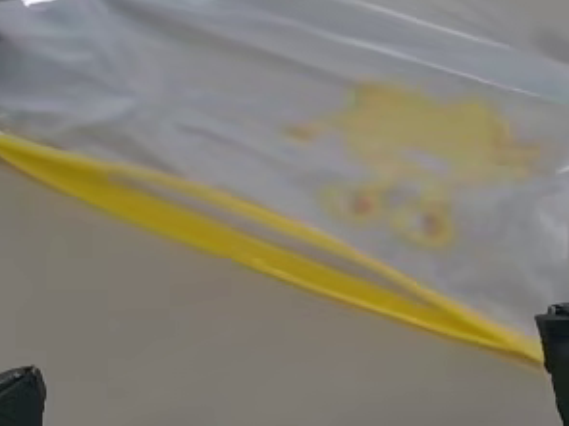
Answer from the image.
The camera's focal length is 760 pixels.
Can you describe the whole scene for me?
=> A translucent plastic bag or pouch with a yellow edge lies across a plain greyish-beige surface. A faint yellow design with a couple of reddish spots shows on the plastic. Dark gripper tips poke in at the lower left and right edges.
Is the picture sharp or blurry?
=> Rather blurry and soft.
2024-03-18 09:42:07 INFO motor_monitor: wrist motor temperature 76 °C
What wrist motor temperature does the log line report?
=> The log line reports a wrist motor temperature of 76 °C.
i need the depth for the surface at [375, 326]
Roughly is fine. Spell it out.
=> Seven inches.
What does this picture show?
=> It shows a see-through plastic pouch with a yellow edge on a plain surface, with dark gripper tips at the sides of the view.
